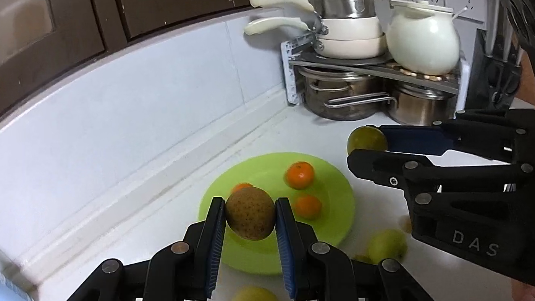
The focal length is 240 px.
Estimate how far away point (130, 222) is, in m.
0.355
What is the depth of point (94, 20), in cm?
29.6
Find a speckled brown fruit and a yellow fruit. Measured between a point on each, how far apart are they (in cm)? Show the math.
Speckled brown fruit: pixel (251, 215), depth ≈ 10.7 cm
Yellow fruit: pixel (367, 137), depth ≈ 13.7 cm
Gap across the image ≈ 8.4 cm
Depth gap = 13.7 − 10.7 = 3.0 cm
Total distance = √(gap across the image² + depth gap²) = √(8.4² + 3.0²) = 8.9 cm
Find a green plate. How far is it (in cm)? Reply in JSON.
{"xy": [249, 256], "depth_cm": 26.0}
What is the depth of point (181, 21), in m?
0.411
